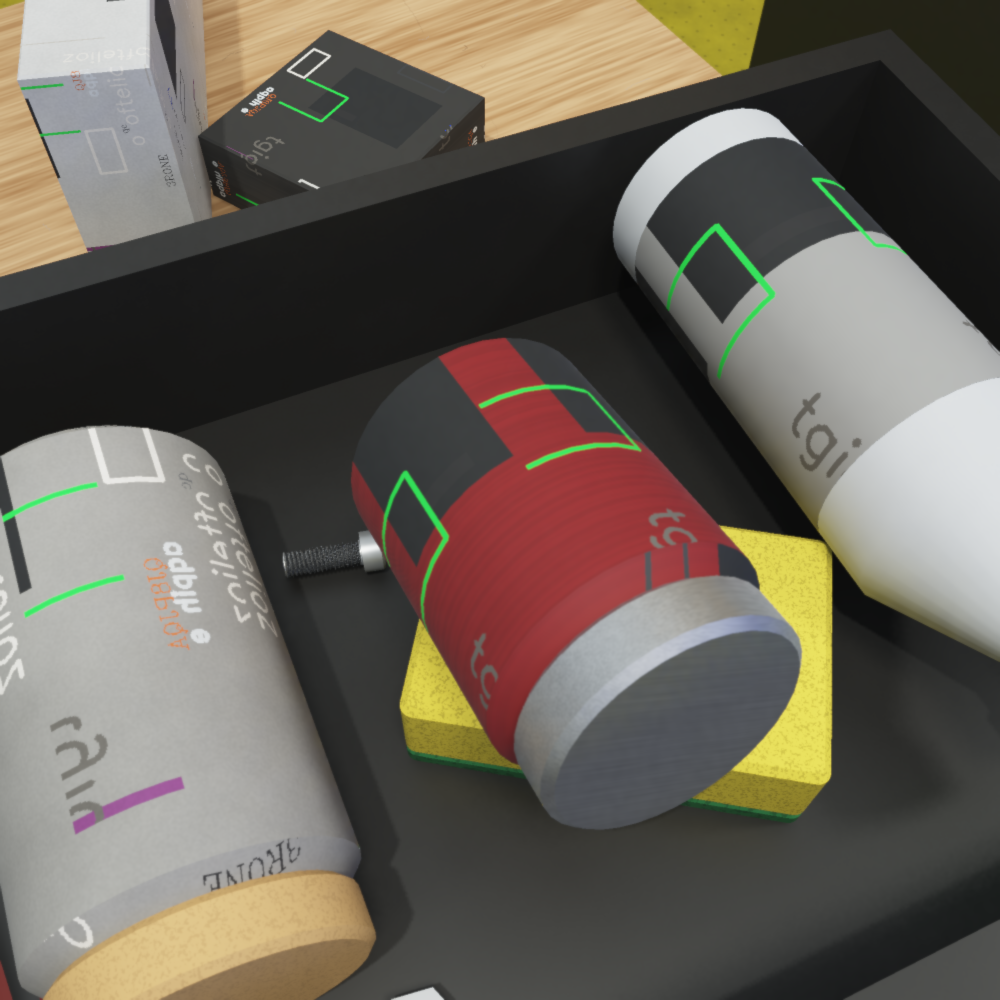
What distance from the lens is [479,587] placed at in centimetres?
21.9

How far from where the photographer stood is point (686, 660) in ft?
0.654

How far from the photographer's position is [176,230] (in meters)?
0.313

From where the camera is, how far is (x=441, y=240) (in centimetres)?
34.3

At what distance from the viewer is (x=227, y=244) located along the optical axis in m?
0.310

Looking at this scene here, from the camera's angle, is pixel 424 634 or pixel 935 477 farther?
pixel 424 634

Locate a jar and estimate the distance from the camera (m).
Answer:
[571,584], 0.206 m

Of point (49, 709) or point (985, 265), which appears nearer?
point (49, 709)

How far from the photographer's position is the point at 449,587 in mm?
226

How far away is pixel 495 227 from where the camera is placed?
34.8 centimetres

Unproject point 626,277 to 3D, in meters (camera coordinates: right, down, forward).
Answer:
(0.045, -0.080, 0.396)

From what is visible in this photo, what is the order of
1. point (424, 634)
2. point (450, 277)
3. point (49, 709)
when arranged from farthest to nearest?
point (450, 277)
point (424, 634)
point (49, 709)

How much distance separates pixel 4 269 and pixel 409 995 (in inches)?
11.66

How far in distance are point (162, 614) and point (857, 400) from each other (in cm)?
17.6

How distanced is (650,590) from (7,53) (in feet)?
1.367

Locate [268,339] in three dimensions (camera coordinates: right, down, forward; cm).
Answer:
(-7.3, -5.0, 34.6)

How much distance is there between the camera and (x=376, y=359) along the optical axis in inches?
14.76
